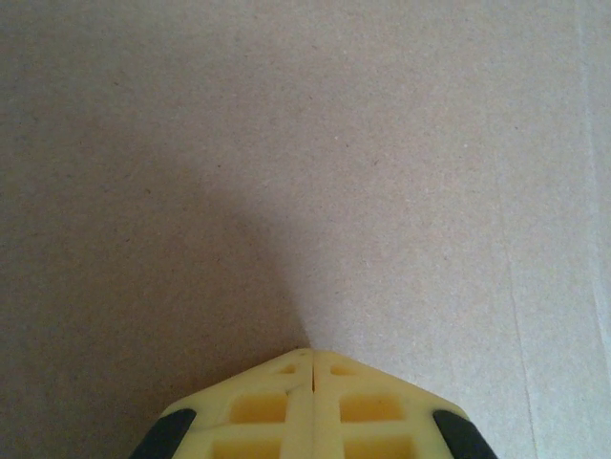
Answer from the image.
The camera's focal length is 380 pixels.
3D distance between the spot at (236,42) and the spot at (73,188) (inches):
1.9
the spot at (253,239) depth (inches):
3.5
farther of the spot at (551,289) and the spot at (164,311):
spot at (551,289)
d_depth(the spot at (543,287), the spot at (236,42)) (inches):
2.0
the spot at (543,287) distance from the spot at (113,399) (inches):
5.6
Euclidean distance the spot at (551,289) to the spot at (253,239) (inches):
4.7
